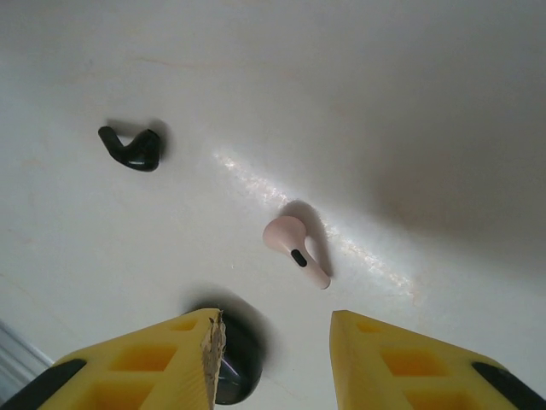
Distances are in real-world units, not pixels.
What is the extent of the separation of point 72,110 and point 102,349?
0.120m

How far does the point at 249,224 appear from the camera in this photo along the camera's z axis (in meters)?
0.134

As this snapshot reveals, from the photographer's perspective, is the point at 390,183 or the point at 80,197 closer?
the point at 390,183

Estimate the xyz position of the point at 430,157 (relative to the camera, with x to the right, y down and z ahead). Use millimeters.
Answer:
(48, -14, 100)

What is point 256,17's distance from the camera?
0.103 metres

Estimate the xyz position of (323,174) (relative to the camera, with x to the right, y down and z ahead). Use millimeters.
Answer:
(18, -10, 115)

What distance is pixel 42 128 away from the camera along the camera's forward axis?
0.523 feet

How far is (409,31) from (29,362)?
356 millimetres

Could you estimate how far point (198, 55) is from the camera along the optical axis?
115 mm

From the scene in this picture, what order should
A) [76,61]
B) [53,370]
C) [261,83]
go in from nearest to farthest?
[53,370] < [261,83] < [76,61]

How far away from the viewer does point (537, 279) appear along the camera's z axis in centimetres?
10.1

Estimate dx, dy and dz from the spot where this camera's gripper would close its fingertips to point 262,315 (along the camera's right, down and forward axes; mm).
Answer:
(-5, 16, 57)

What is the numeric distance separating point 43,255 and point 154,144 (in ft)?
0.430

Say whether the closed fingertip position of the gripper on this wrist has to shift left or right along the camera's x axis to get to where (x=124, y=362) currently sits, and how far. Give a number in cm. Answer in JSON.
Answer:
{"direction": "left", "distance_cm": 3.1}

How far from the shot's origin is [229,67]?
0.369 feet

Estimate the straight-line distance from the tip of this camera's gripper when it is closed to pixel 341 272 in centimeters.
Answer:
4.3

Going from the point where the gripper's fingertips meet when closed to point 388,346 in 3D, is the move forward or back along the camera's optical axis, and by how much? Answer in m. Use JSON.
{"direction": "back", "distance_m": 0.024}

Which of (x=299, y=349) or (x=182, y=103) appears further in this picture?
(x=299, y=349)

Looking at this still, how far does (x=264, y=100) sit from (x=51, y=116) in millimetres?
108

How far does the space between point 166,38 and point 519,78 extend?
0.356 ft

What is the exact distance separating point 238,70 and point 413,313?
10.6cm

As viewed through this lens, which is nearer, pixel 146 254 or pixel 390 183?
pixel 390 183

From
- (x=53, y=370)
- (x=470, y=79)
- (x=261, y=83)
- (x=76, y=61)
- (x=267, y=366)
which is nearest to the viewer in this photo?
(x=53, y=370)

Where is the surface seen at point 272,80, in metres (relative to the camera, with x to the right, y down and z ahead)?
(0.001, -0.040, 0.109)

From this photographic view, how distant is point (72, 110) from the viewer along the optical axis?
0.483ft

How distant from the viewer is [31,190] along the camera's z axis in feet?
0.597

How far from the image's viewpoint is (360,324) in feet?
0.263
